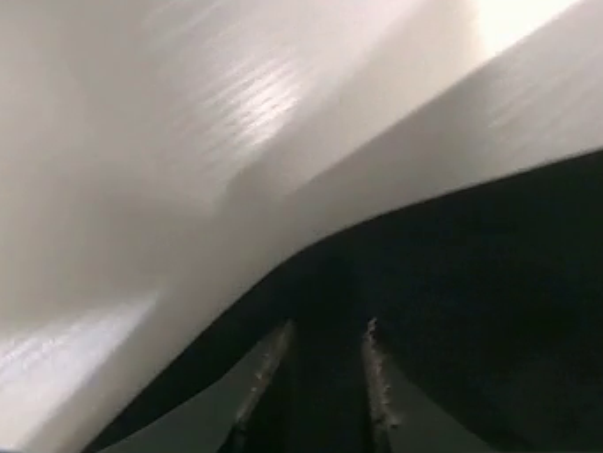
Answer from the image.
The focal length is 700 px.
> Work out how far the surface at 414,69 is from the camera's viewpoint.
Around 0.156 meters.
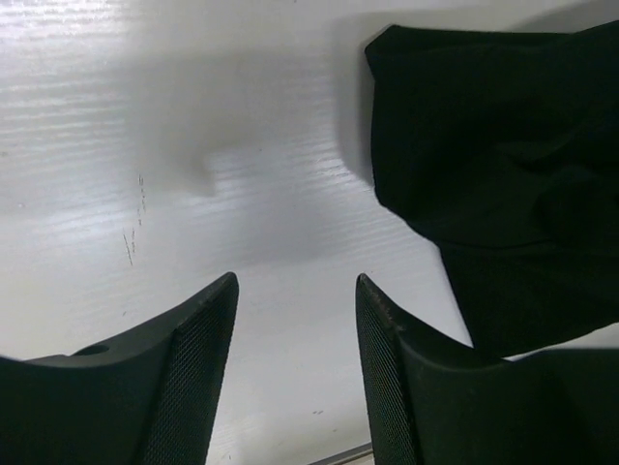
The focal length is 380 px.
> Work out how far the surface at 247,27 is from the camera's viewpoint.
Around 0.139 meters.
